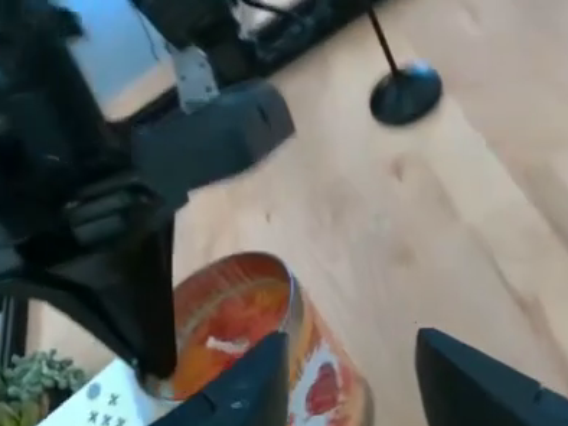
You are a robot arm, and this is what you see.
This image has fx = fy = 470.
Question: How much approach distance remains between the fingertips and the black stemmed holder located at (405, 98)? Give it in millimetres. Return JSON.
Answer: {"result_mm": 369}

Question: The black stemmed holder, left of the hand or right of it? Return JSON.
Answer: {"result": "right"}

